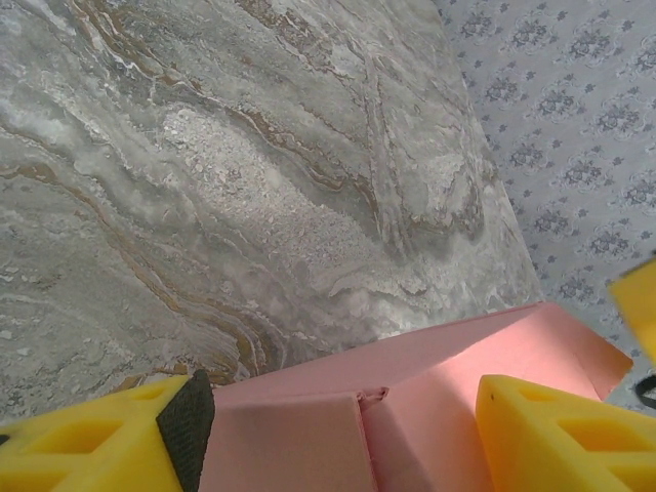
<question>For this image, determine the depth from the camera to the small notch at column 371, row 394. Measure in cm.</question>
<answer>Approximately 8.1 cm.</answer>
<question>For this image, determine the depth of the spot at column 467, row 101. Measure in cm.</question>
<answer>Approximately 59.0 cm.</answer>
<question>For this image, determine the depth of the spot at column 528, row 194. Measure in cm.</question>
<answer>Approximately 63.8 cm.</answer>
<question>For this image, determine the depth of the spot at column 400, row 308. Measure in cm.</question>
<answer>Approximately 28.8 cm.</answer>
